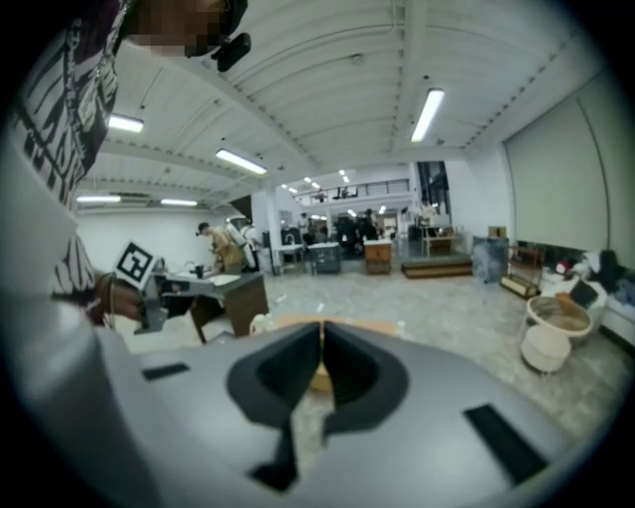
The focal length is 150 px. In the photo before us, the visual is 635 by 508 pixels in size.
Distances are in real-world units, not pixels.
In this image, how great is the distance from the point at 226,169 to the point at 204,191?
69.59 inches

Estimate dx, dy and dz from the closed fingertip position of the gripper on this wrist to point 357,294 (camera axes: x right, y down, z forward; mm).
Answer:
(618, 685, 2360)

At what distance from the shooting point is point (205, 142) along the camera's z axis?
73.65 inches

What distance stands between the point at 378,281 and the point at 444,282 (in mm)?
1301

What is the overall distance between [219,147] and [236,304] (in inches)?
113.06

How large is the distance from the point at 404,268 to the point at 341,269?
5.127 feet

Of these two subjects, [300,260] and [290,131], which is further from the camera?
[300,260]

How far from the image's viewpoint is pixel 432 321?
4.595 feet

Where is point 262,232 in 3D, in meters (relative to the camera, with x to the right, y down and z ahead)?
(-2.006, -0.623, 4.813)

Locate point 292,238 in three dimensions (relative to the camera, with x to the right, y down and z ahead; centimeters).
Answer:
(-86.2, -36.3, 426.3)

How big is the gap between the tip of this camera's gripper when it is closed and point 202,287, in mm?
266

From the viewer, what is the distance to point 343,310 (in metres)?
2.005

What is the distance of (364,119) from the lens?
6.371 ft

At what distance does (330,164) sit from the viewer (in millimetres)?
3517

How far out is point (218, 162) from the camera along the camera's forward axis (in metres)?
2.646

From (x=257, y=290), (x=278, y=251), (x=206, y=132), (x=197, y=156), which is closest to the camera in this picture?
(x=257, y=290)

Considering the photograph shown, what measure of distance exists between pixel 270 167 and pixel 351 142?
6.816ft

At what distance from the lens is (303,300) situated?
97.20 inches

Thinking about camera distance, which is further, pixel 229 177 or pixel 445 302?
pixel 229 177

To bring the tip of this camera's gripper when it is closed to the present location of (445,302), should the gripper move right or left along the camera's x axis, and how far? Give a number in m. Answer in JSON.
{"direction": "right", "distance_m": 1.773}

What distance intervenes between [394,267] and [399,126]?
3.199m

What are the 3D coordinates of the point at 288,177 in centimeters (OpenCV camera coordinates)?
(-95.5, -209.7, 392.5)

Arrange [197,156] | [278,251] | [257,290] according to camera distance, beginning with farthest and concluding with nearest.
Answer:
[278,251], [197,156], [257,290]

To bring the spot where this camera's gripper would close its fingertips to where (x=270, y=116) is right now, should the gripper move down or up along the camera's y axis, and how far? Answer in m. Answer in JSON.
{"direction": "up", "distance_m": 2.042}

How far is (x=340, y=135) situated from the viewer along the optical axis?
2.417 meters

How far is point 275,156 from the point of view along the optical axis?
2.937m

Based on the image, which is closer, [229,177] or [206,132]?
[206,132]
